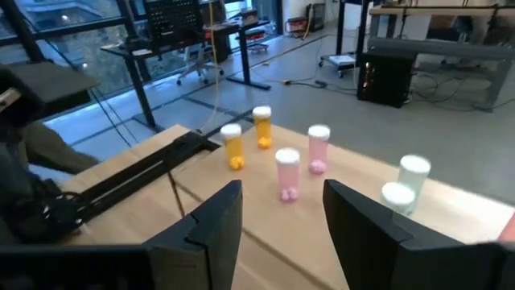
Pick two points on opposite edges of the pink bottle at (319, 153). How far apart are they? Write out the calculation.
Real span ≈ 6.5 cm
Endpoints: (319, 125), (319, 174)
Span in pixels = 174 - 125 = 49 px
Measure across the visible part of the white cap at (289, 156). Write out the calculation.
Real span ≈ 2.6 cm
Endpoints: (275, 156), (299, 156)
Span in pixels = 299 - 275 = 24 px
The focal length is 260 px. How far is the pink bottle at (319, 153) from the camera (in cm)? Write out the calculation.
Distance = focal length · real span / span in pixels = 260 · 6.5 / 49 = 34.5 cm
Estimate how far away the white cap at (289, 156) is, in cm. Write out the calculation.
Distance = focal length · real span / span in pixels = 260 · 2.6 / 24 = 28.2 cm
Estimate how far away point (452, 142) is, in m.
2.006
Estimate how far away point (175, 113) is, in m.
2.757
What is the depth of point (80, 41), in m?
2.971
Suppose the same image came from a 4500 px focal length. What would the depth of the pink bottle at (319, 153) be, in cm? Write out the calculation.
Distance = focal length · real span / span in pixels = 4500 · 6.5 / 49 = 596.9 cm
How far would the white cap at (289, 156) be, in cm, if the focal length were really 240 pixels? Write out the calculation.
Distance = focal length · real span / span in pixels = 240 · 2.6 / 24 = 26.0 cm
